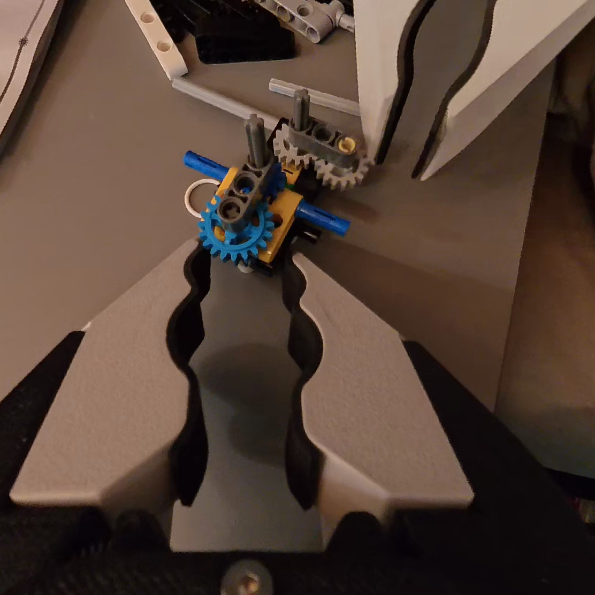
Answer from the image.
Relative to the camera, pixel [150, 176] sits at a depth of 16.2 cm.
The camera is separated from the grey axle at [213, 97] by 16.1 cm.
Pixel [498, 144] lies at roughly 17.2 cm from the camera.
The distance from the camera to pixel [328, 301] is 10.8 cm.
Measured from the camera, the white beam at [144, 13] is 17.0 cm away.
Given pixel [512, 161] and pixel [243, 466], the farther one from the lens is pixel [512, 161].
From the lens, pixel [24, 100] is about 16.4 cm away.
